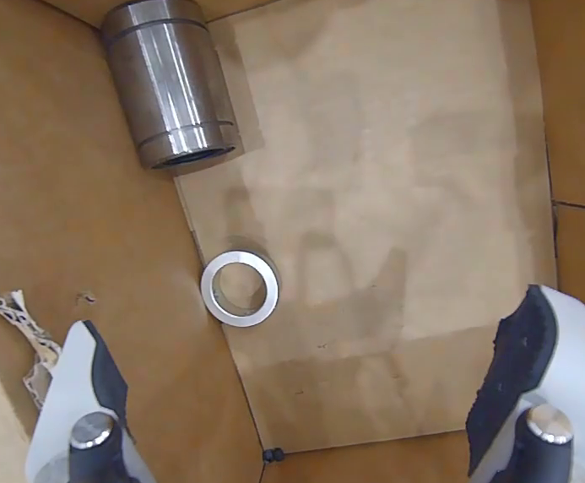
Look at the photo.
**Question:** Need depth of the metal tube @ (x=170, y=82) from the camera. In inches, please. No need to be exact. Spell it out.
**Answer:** Eight inches

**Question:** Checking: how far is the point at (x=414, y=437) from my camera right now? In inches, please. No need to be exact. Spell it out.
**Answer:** Ten inches

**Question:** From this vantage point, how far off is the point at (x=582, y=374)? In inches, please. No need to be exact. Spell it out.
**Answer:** Three inches

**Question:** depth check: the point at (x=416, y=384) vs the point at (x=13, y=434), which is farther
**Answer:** The point at (x=416, y=384)

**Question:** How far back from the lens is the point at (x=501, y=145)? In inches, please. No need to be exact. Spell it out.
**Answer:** Nine inches

